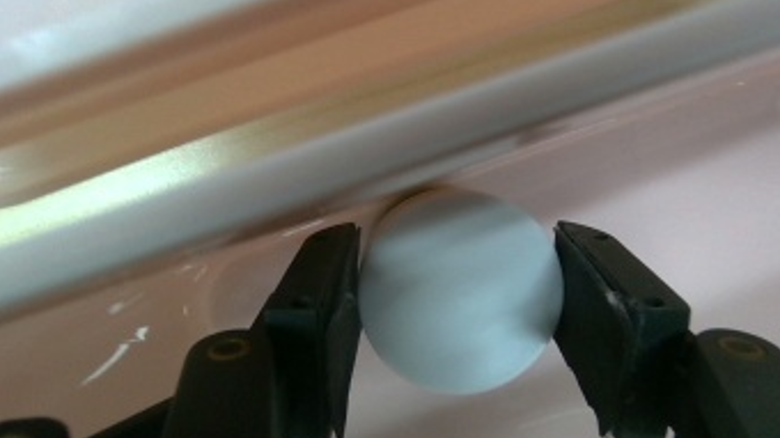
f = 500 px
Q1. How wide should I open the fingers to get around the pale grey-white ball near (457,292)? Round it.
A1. 4 centimetres

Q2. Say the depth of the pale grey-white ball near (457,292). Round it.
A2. 9 centimetres

